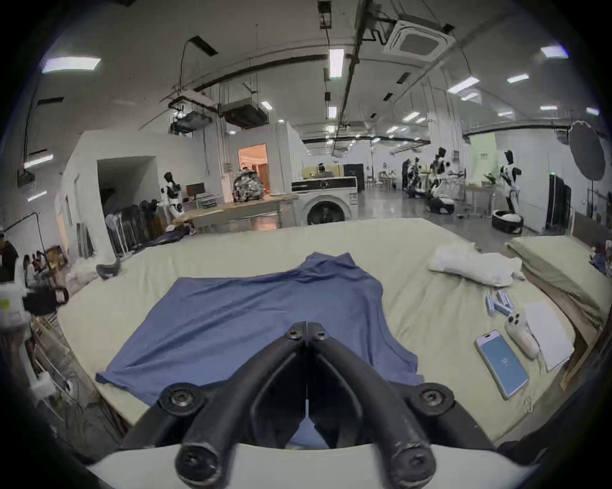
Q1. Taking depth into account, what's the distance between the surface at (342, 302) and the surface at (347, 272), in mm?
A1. 122 mm or so.

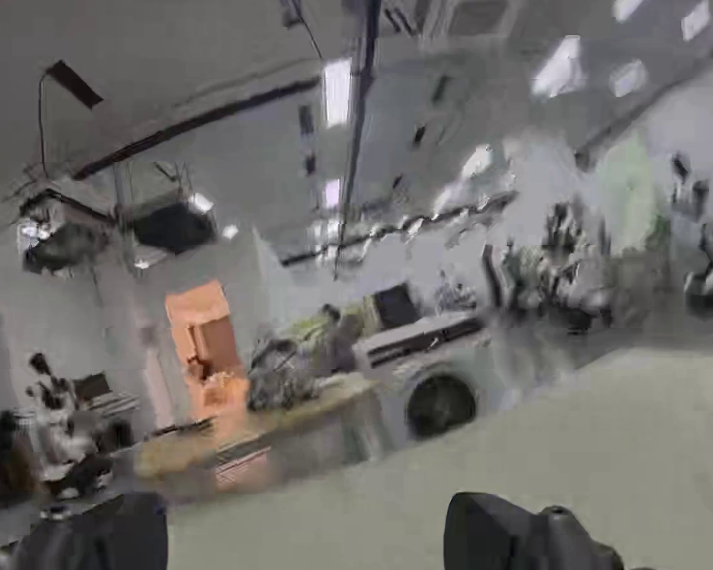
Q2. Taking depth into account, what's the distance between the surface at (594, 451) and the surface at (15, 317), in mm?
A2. 5894 mm or so.

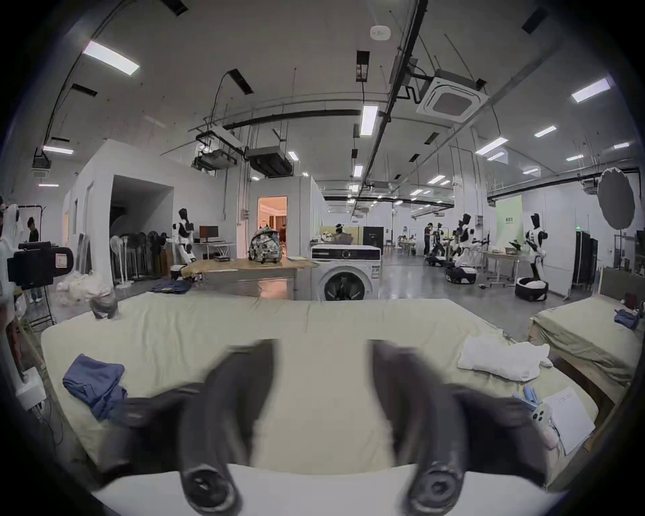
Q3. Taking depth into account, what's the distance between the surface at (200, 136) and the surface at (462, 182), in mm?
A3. 7528 mm or so.

